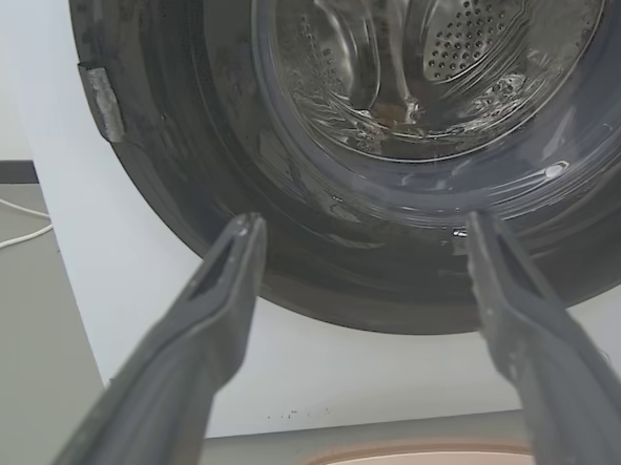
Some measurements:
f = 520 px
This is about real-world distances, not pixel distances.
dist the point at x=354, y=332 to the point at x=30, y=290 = 22.8 inches
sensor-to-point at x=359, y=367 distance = 21.4 inches
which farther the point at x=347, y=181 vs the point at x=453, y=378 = the point at x=453, y=378
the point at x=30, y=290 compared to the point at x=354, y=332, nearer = the point at x=354, y=332
